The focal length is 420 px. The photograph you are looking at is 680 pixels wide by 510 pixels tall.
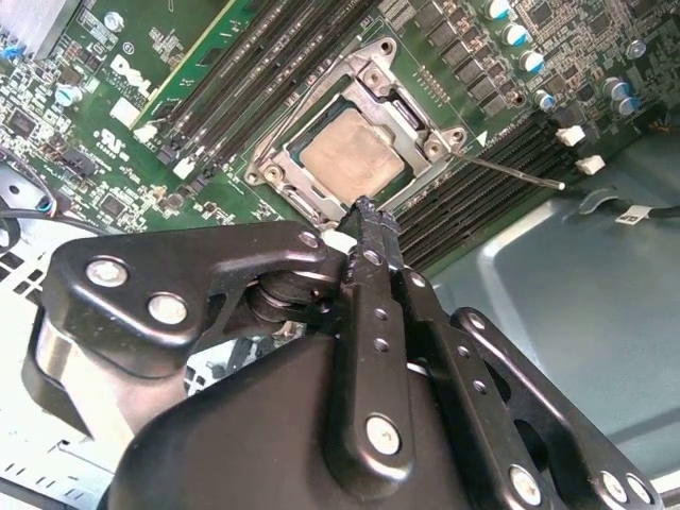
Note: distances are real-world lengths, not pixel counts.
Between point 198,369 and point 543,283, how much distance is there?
253mm

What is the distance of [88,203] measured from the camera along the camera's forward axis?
0.793 feet

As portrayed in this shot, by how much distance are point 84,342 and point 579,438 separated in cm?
9.6

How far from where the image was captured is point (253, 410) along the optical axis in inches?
2.48

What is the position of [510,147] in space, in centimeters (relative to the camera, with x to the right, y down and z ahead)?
(8.8, -5.4, 21.3)

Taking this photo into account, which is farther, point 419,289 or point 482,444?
point 419,289

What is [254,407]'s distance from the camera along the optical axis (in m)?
0.064

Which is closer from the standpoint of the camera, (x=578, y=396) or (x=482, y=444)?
(x=482, y=444)

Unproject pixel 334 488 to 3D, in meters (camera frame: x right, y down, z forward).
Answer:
(-0.001, 0.033, 0.059)

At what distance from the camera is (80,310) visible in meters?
0.063

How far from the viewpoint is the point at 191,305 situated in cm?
7.2

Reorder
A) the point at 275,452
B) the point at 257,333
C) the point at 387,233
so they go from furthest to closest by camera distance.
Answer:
1. the point at 387,233
2. the point at 257,333
3. the point at 275,452

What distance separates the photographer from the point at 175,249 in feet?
0.272

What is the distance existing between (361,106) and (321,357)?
0.485 feet

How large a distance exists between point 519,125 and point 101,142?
0.707 ft

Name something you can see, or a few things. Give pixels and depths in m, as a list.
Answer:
- cover (372, 64): 0.191 m

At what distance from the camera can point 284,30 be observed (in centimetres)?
18.7

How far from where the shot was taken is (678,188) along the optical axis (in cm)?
17.9
